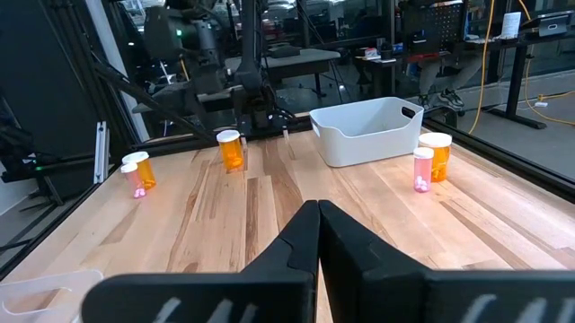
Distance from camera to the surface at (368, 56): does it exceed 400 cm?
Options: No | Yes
No
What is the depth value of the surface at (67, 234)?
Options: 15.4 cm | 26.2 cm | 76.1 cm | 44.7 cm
44.7 cm
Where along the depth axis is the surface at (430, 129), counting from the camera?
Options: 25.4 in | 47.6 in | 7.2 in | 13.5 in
25.4 in
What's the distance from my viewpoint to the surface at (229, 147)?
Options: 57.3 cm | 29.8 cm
57.3 cm
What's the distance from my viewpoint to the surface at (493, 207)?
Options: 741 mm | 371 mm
371 mm
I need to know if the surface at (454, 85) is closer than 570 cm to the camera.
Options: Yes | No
Yes
